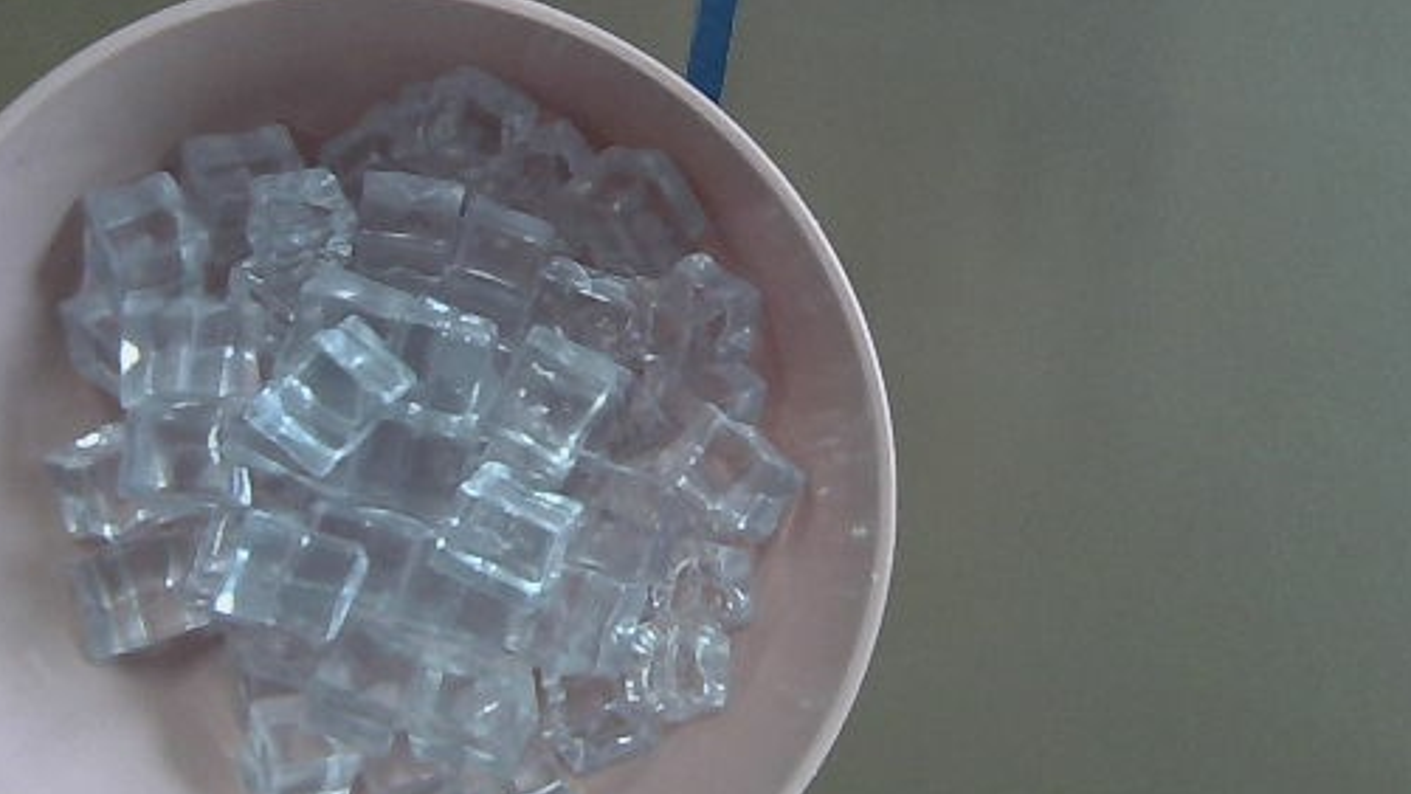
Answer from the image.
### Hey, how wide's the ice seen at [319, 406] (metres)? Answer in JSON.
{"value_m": 0.021}

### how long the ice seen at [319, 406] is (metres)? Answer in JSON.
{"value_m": 0.032}

